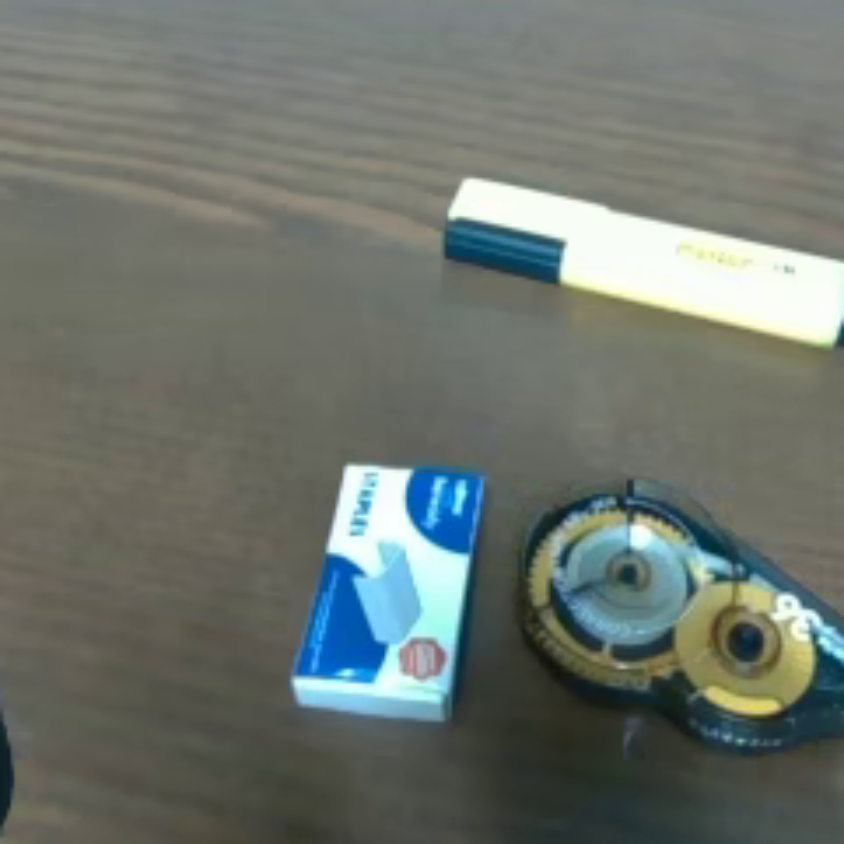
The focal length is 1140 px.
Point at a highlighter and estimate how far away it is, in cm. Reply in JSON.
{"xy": [537, 236], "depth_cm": 30.8}
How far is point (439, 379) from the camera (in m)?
0.289
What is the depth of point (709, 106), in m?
0.374
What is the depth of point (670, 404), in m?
0.288
